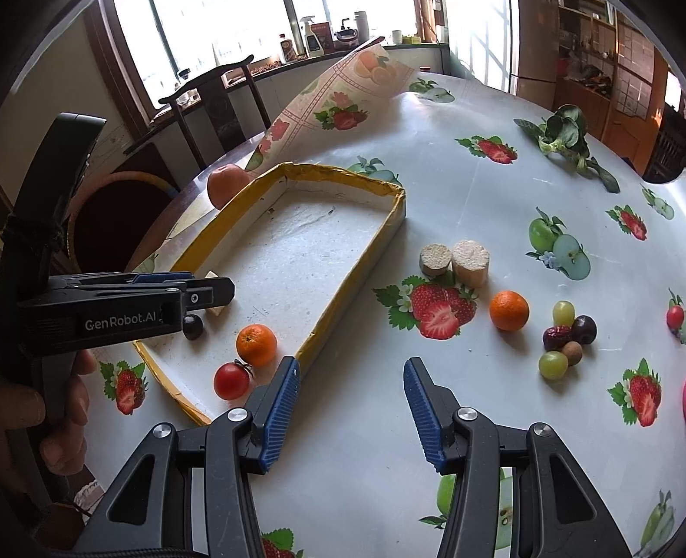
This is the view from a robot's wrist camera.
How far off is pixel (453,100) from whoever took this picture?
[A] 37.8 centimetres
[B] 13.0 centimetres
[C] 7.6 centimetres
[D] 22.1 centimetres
[A] 37.8 centimetres
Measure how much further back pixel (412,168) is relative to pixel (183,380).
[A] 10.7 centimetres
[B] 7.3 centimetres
[A] 10.7 centimetres
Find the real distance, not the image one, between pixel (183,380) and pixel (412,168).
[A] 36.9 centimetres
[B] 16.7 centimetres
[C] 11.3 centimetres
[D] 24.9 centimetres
[A] 36.9 centimetres
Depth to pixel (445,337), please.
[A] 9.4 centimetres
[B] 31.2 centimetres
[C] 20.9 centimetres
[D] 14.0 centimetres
[C] 20.9 centimetres
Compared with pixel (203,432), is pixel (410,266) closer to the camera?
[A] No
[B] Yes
[A] No
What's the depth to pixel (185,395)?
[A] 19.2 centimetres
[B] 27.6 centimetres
[A] 19.2 centimetres
